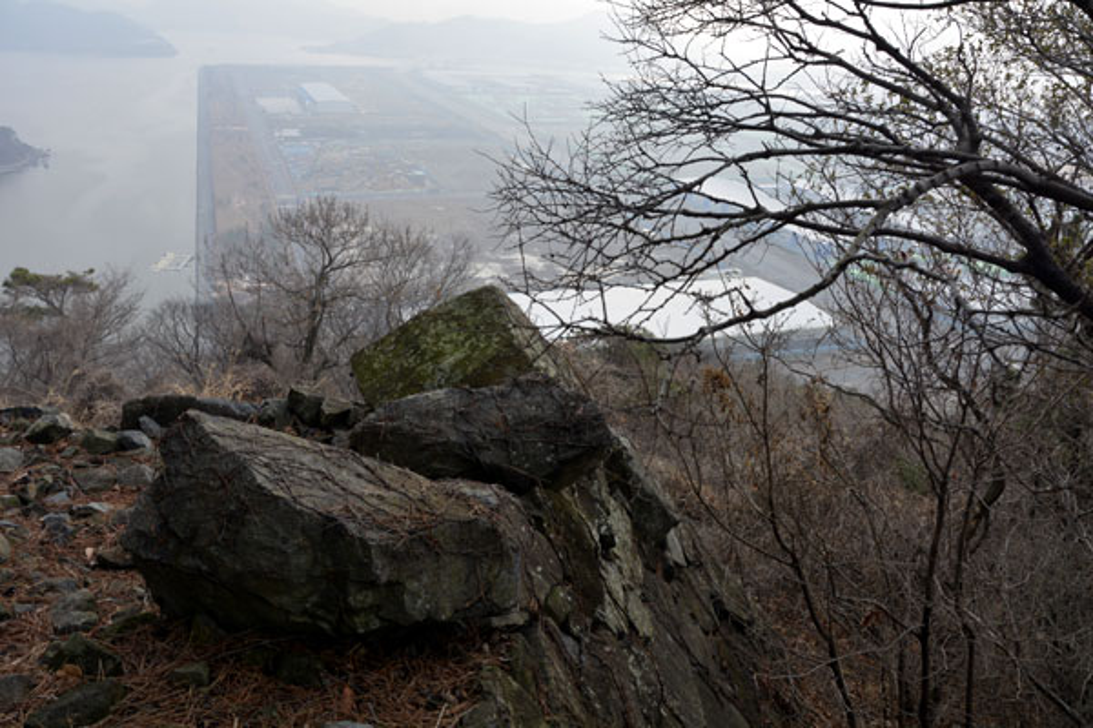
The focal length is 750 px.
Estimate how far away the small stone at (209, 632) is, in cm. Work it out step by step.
Edge pixels: (190, 634), (227, 634)
Actual size ≈ 14.0 cm
Size in the image = 227 − 190 = 37 px
Distance = focal length × actual size / size in the image = 750 × 14.0 / 37 = 283.8 cm
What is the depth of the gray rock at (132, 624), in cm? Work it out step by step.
Edge pixels: (98, 635), (157, 614)
Actual size ≈ 24.4 cm
Size in the image = √((157 − 98)² + (635 − 614)²) = 63 px
Distance = focal length × actual size / size in the image = 750 × 24.4 / 63 = 290.5 cm
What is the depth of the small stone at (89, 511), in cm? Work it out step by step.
Edge pixels: (70, 511), (112, 508)
Actual size ≈ 23.8 cm
Size in the image = √((112 − 70)² + (511 − 508)²) = 42 px
Distance = focal length × actual size / size in the image = 750 × 23.8 / 42 = 425.0 cm
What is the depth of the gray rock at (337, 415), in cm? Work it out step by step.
Edge pixels: (321, 414), (353, 414)
Actual size ≈ 22.9 cm
Size in the image = 353 − 321 = 32 px
Distance = focal length × actual size / size in the image = 750 × 22.9 / 32 = 536.7 cm
